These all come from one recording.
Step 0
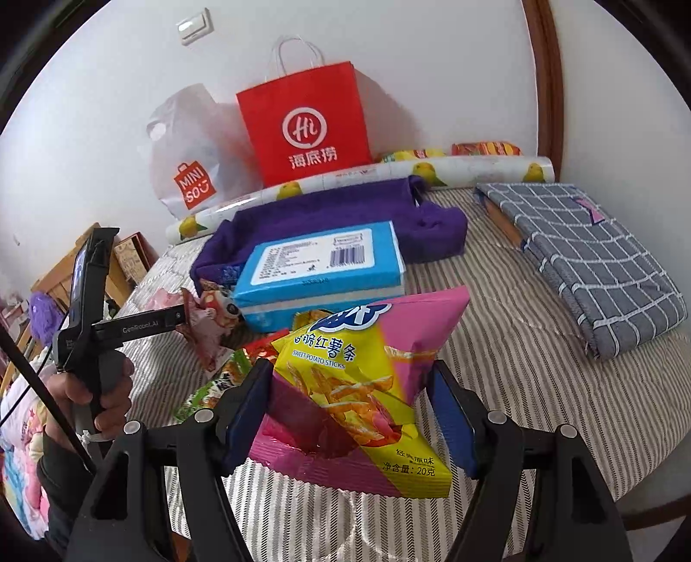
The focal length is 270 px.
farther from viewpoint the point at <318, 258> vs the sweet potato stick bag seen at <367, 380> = point at <318, 258>
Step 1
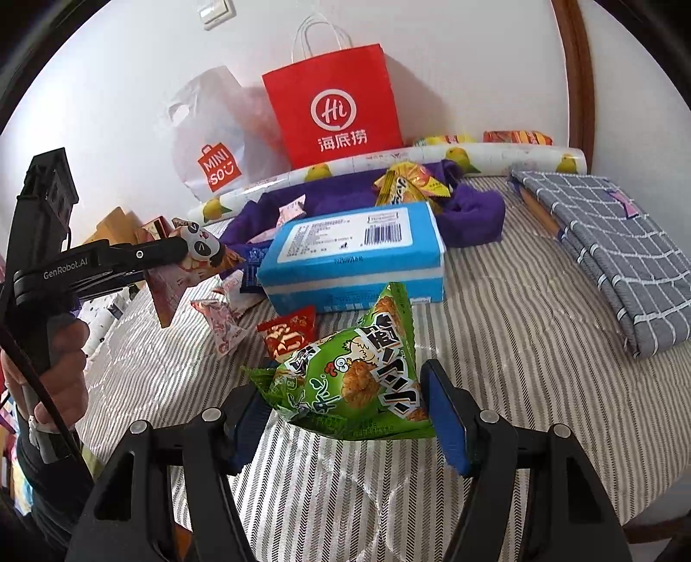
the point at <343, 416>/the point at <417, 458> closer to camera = point at <343, 416>
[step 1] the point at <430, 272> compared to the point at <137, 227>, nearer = point at <430, 272>
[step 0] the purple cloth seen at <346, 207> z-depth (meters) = 0.45
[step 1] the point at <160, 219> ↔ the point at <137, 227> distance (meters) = 0.16
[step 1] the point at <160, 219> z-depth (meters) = 0.72
